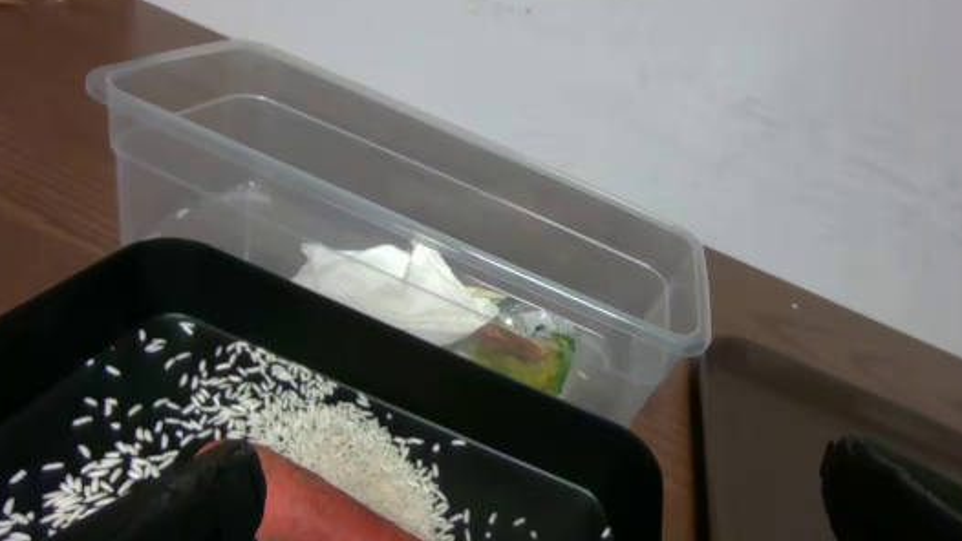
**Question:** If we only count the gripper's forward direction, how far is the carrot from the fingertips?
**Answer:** 3.1 in

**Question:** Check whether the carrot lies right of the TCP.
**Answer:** nope

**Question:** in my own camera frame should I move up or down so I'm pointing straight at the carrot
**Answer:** down

